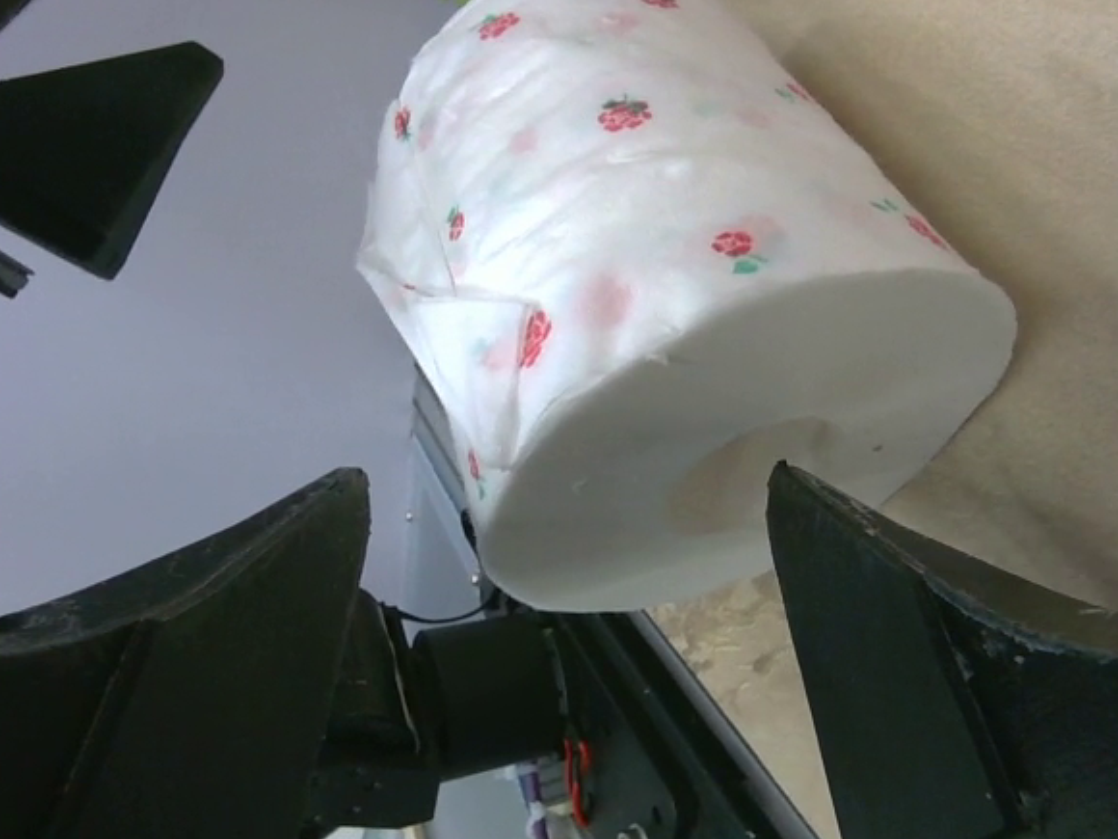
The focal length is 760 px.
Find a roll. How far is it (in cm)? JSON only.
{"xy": [671, 269], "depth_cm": 11.4}
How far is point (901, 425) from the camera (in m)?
0.153
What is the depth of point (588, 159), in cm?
13.1
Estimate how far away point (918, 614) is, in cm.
8.6
